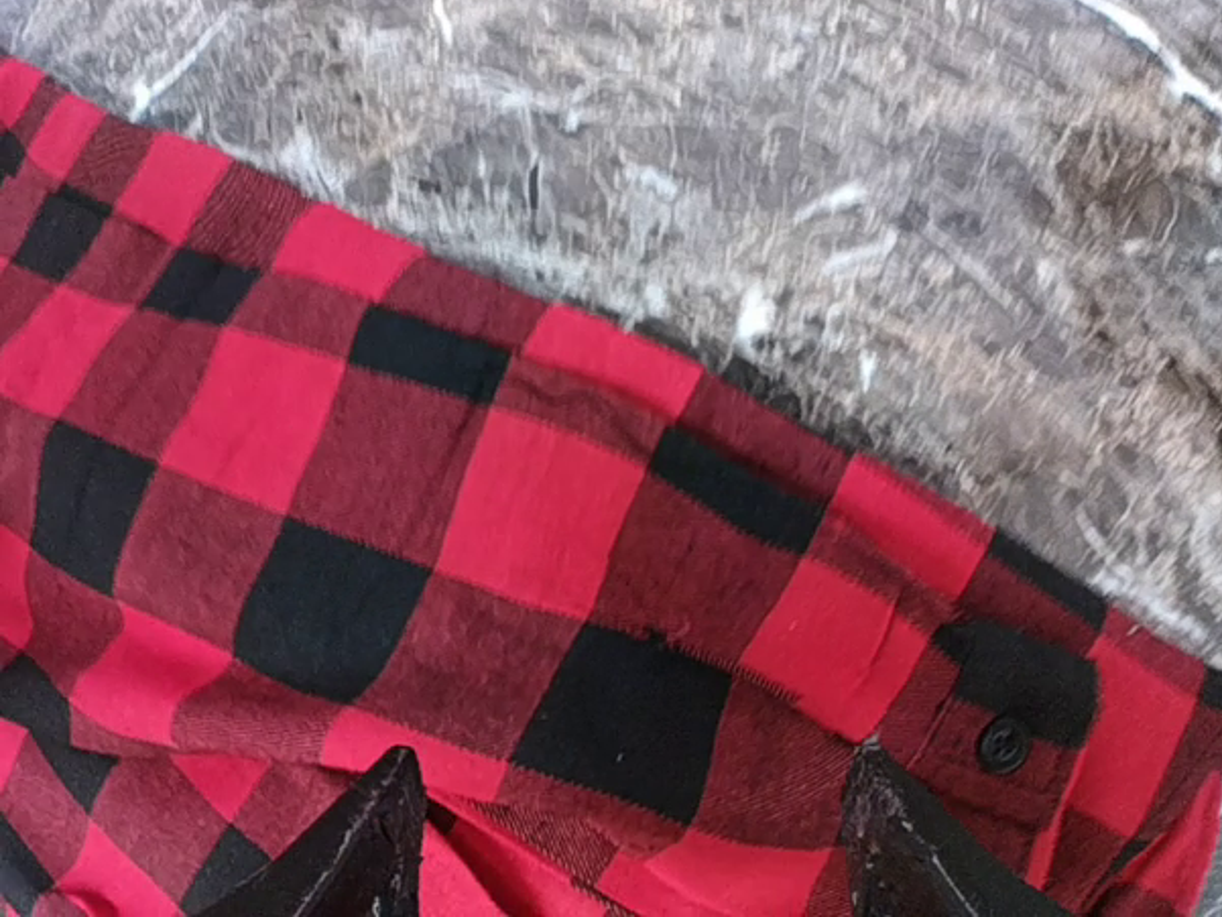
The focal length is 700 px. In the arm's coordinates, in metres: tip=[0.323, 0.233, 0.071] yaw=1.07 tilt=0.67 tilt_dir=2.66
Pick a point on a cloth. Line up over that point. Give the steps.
Cloth: pixel (346, 499)
Going straight down, the gripper lands at: (638, 730)
Offset right in the image ≈ -0.068 m
Offset up in the image ≈ 0.049 m
Image right, in the arm's axes = (cos(yaw), sin(yaw)) = (cos(1.07), sin(1.07)) = (0.480, 0.877)
Image up, in the arm's axes = (-sin(yaw), cos(yaw)) = (-0.877, 0.480)
Move = offset right × image right + offset up × image up = -0.068 × (0.480, 0.877) + 0.049 × (-0.877, 0.480) = (-0.076, -0.036) m
New position = tip + move = (0.323, 0.233) + (-0.076, -0.036) = (0.247, 0.197) m
Distance to move = √((-0.076)² + (-0.036)²) = 0.084 m
Lined up to begin with (within 0.02 m)? 0.084 ≥ 0.02, so no
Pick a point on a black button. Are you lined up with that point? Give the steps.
Black button: pixel (1005, 743)
Going straight down, the gripper lands at: (638, 730)
Offset right in the image ≈ 0.082 m
Offset up in the image ≈ -0.010 m
Image right, in the arm's axes = (cos(yaw), sin(yaw)) = (cos(1.07), sin(1.07)) = (0.480, 0.877)
Image up, in the arm's axes = (-sin(yaw), cos(yaw)) = (-0.877, 0.480)
Move = offset right × image right + offset up × image up = 0.082 × (0.480, 0.877) + (-0.010) × (-0.877, 0.480) = (0.048, 0.067) m
New position = tip + move = (0.323, 0.233) + (0.048, 0.067) = (0.371, 0.300) m
Distance to move = √(0.048² + 0.067²) = 0.082 m
Lined up (within 0.02 m)? 0.082 ≥ 0.02, so no
